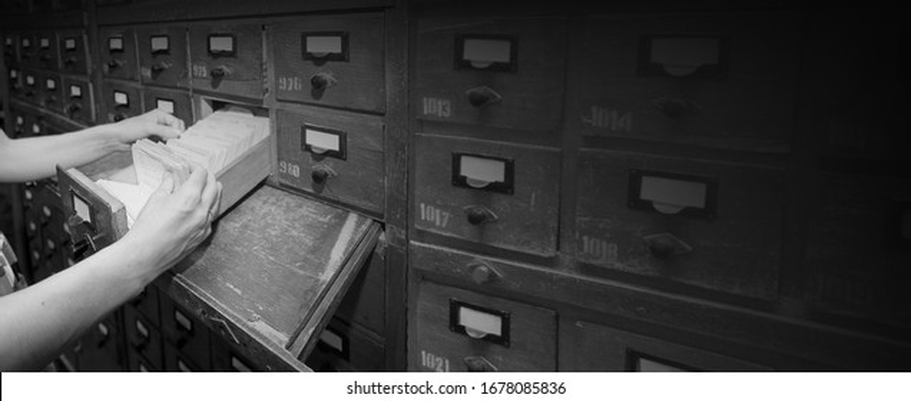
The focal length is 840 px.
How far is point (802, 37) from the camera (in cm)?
61.4
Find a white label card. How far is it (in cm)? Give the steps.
Location: (672, 194)
Edge pixels: (639, 191), (705, 196)
Apparent size = √((705 − 639)² + (196 − 191)²) = 66 px
Real size ≈ 5.4 cm
Distance = focal length × real size ÷ apparent size = 840 × 5.4 ÷ 66 = 68.7 cm
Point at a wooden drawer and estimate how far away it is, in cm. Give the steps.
Location: (692, 78)
Edge pixels: (580, 78), (795, 80)
Apparent size = √((795 − 580)² + (80 − 78)²) = 215 px
Real size ≈ 16.9 cm
Distance = focal length × real size ÷ apparent size = 840 × 16.9 ÷ 215 = 66.0 cm
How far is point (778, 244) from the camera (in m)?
0.65
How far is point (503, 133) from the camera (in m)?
0.77
